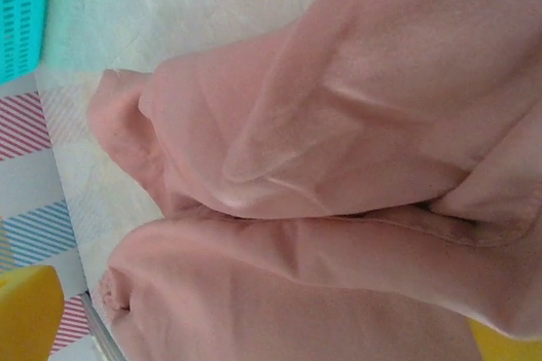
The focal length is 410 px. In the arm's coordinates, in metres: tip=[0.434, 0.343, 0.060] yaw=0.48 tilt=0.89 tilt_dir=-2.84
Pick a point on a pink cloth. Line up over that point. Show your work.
Pink cloth: at (364, 172)
Going straight down, the gripper lands at: (315, 255)
Error right in the image ≈ 0.010 m
Error up in the image ≈ 0.025 m
Image right, in the arm's axes = (cos(yaw), sin(yaw)) = (cos(0.48), sin(0.48)) = (0.887, 0.462)
Image up, in the arm's axes = (-sin(yaw), cos(yaw)) = (-0.462, 0.887)
Move = error right · image right + error up · image up = 0.010 · (0.887, 0.462) + 0.025 · (-0.462, 0.887) = (-0.003, 0.027) m
Target = tip + move = (0.434, 0.343) + (-0.003, 0.027) = (0.431, 0.370) m
Distance to move = √((-0.003)² + 0.027²) = 0.027 m
Lined up to begin with (within 0.02 m)? 0.027 ≥ 0.02, so no
